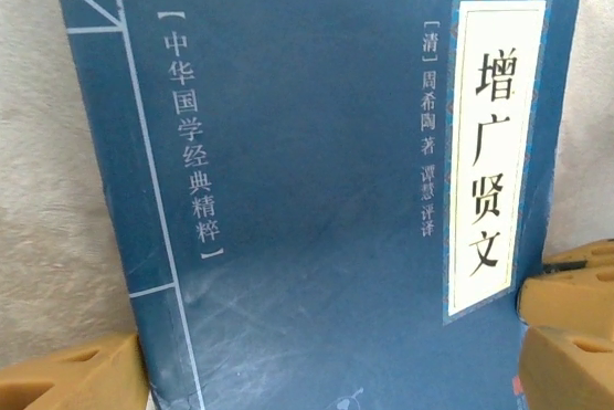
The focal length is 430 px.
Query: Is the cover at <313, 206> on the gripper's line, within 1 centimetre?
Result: Nope
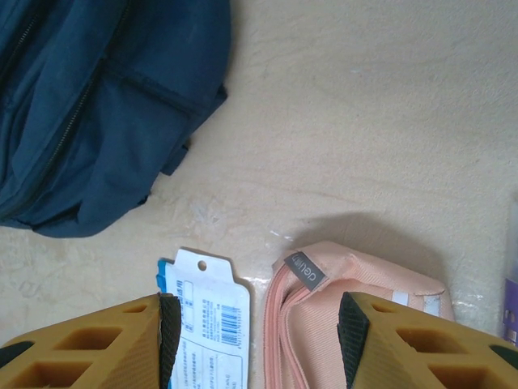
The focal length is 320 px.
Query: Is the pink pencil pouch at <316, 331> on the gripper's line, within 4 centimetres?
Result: Nope
